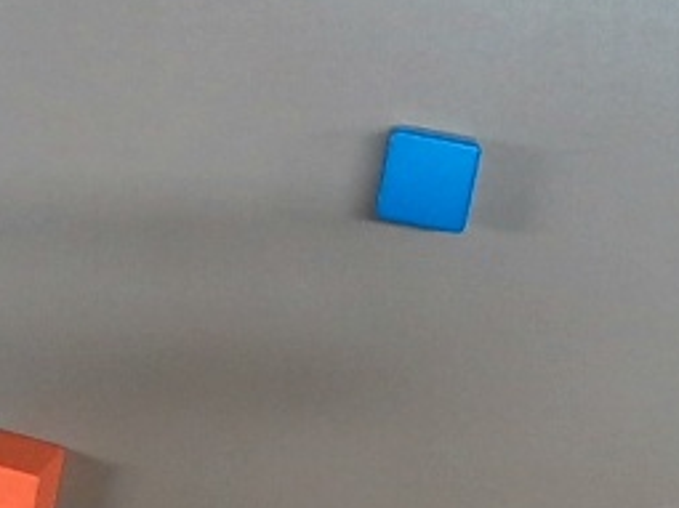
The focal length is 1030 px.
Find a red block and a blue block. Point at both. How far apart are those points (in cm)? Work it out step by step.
Red block: pixel (9, 474), depth: about 61.6 cm
Blue block: pixel (430, 171), depth: about 55.8 cm
Difference across the image: about 30.3 cm
Depth difference = 61.6 - 55.8 = 5.8 cm
Distance = sqrt(difference across the image^2 + depth difference^2) = sqrt(30.3^2 + 5.8^2) = 30.9 cm
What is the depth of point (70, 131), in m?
0.62
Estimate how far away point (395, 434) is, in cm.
63.8
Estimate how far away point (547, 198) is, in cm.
60.1
